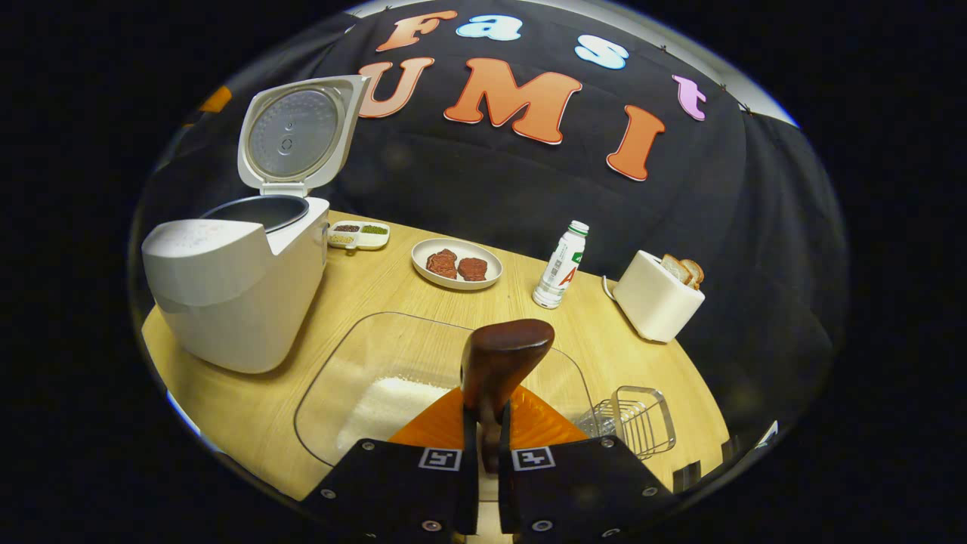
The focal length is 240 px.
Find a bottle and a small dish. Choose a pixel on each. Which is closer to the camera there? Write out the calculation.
Bottle: pixel (565, 259), depth ≈ 43.5 cm
Small dish: pixel (431, 246), depth ≈ 59.1 cm
Comparison: 43.5 < 59.1
Closer to the camera: bottle
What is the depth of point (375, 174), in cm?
71.1
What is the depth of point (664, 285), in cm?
41.5
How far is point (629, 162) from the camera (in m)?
0.60
